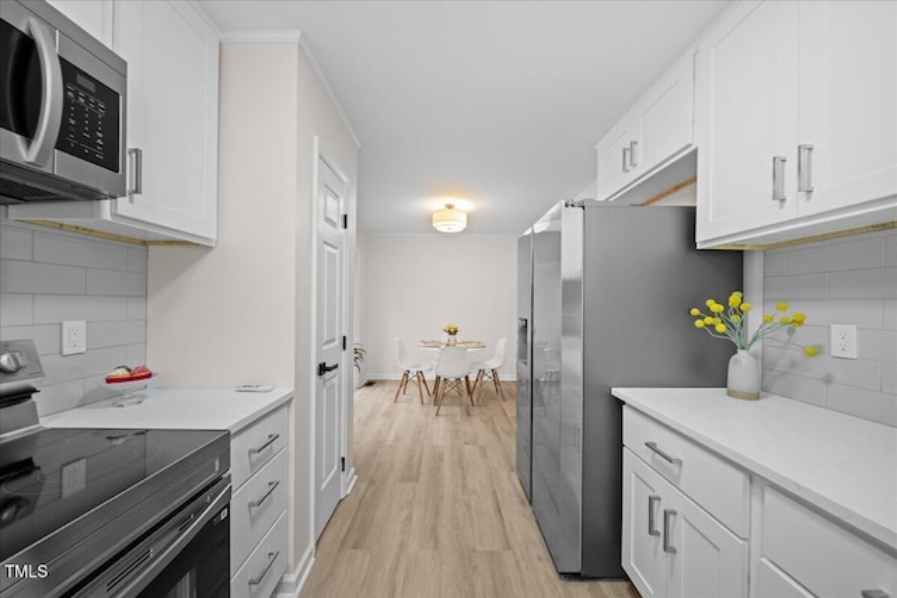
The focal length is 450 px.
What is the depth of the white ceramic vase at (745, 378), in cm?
179.9
